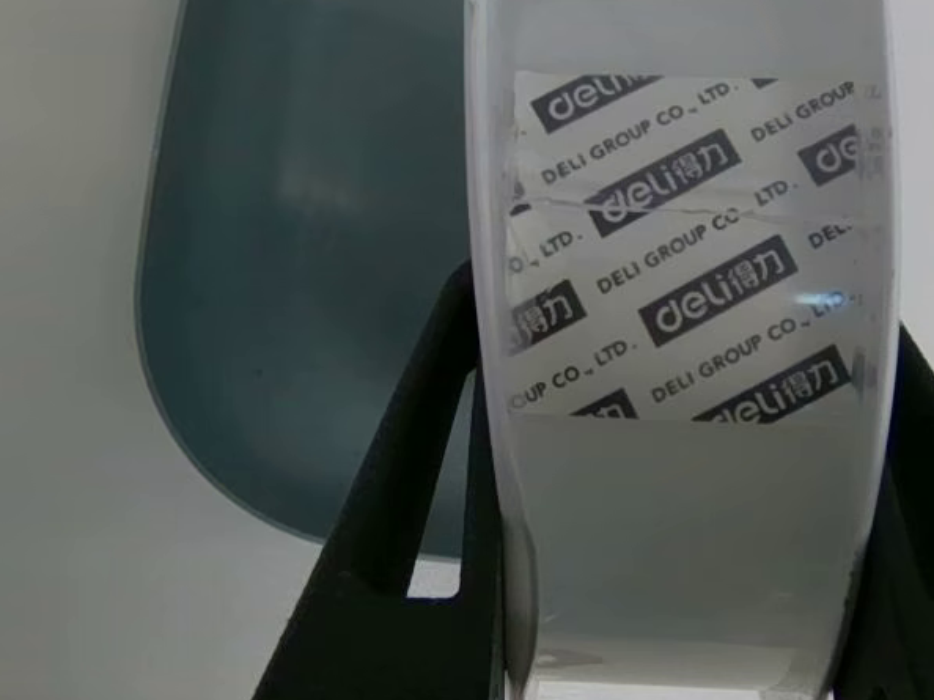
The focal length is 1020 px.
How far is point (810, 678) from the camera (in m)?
0.088
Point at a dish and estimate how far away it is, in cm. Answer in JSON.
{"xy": [285, 227], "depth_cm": 19.8}
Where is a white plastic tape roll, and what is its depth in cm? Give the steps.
Location: (686, 227)
Opposite edges: (478, 295), (897, 286)
Size in the image = √((897 − 478)² + (295 − 286)²) = 419 px
True size ≈ 3.2 cm
Distance from the camera = focal length × true size ÷ size in the image = 1020 × 3.2 ÷ 419 = 7.8 cm
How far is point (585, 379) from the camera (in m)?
0.080
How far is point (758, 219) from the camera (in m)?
0.079
